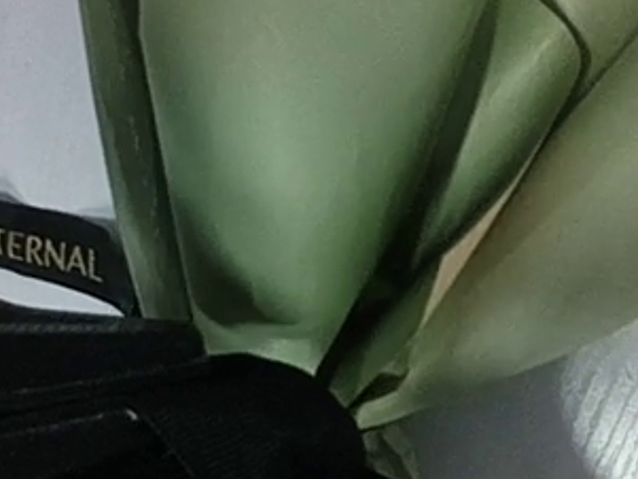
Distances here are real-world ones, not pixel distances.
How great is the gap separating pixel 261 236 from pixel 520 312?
0.129 feet

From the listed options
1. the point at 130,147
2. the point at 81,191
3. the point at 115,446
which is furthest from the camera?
the point at 81,191

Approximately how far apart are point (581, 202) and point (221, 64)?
0.169 ft

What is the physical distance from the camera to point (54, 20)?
8.88 inches

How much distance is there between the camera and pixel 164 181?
12.4cm

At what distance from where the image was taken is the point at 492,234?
0.340 feet

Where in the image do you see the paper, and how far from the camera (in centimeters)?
(355, 73), 9.4 centimeters

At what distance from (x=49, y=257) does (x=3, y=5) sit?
0.093m

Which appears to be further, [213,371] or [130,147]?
[130,147]

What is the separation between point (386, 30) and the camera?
9.2cm

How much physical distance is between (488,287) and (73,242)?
16.5cm

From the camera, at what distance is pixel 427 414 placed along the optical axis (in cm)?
17.7

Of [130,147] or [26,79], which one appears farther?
[26,79]

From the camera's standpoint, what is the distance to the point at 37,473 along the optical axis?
88 mm

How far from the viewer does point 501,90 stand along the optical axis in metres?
0.112

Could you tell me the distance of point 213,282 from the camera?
4.60 inches

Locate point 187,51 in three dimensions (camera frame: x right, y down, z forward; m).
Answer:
(-0.018, -0.026, 0.099)

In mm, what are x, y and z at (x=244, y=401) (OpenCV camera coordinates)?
(-11, 23, 102)
